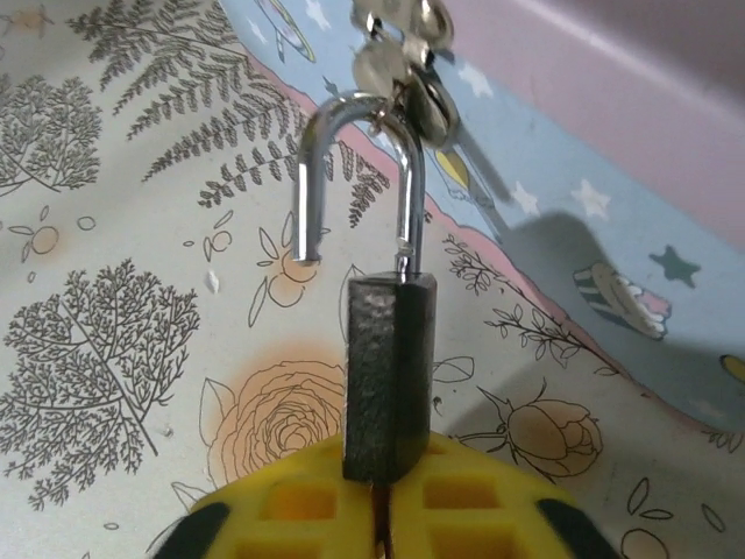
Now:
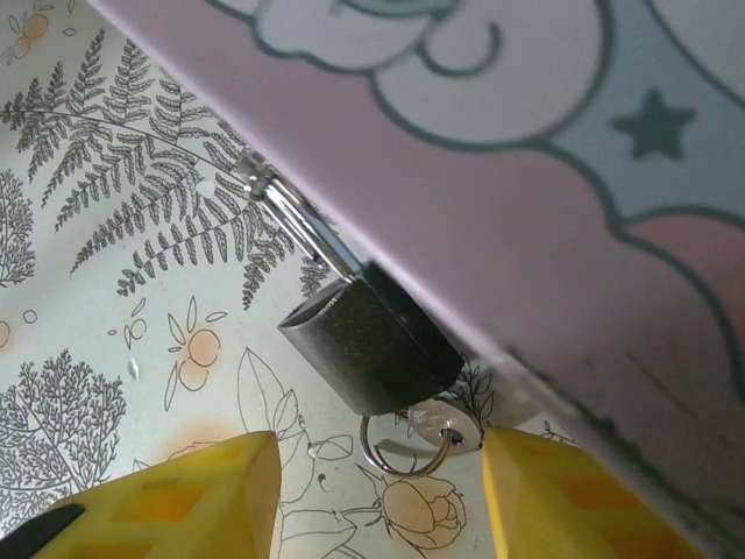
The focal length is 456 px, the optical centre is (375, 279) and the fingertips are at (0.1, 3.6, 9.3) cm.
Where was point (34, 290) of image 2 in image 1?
[94, 197]
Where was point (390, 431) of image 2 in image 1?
[516, 355]
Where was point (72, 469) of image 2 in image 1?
[124, 387]
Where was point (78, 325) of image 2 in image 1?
[147, 234]
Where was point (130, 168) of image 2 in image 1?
[224, 86]
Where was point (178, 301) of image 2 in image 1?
[272, 215]
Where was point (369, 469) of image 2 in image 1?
[492, 393]
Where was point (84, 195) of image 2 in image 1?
[166, 107]
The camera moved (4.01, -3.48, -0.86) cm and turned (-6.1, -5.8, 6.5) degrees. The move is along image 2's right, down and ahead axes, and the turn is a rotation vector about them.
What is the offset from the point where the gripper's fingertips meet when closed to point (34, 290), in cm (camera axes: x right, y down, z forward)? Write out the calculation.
Same point in image 1: (94, 197)
Lens distortion: small
With the camera's turn undone = (94, 197) rotated by (6.1, 5.8, -6.5) degrees = (139, 181)
Shift in y = 181 - 290 = -109 px
Pixels from centre = 181 - 279 = -98 px
Depth = (focal length * move down - pixels from centre * move ahead) / shift = (456 * (-3.48) - (-98) * (-0.86)) / (-109) = (-1586.88 - 84.28) / (-109) = -1671.16 / (-109) = 15.3 cm
Right of the camera ≈ -11.6 cm
Down from the camera ≈ 0.4 cm
Offset = (right, down, depth) - fingertips = (-11.6, 0.4, 15.3) - (0.1, 3.6, 9.3) = (-11.7, -3.2, 6.0) cm
Would the fingertips close on that exact spot? no
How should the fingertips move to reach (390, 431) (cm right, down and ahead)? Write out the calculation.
Same point in image 1: (516, 355)
Lens distortion: small
With the camera's turn undone = (516, 355) rotated by (6.1, 5.8, -6.5) degrees = (572, 288)
Shift in x = 572 - 390 = 182 px
Pixels from centre = 572 - 375 = 197 px
Depth = (focal length * move right - pixels from centre * move ahead) / shift = (456 * 4.01 - 197 * (-0.86)) / 182 = (1828.56 - (-169.42)) / 182 = 1997.98 / 182 = 11.0 cm
Right of the camera = (x - centre x) * depth / focal length = (390 - 375) * 11.0 / 456 = 0.4 cm
Down from the camera = (y - centre y) * depth / focal length = (431 - 279) * 11.0 / 456 = 3.7 cm
Offset = (right, down, depth) - fingertips = (0.4, 3.7, 11.0) - (0.1, 3.6, 9.3) = (0.3, 0.1, 1.7) cm
Would the fingertips close on that exact spot? maybe
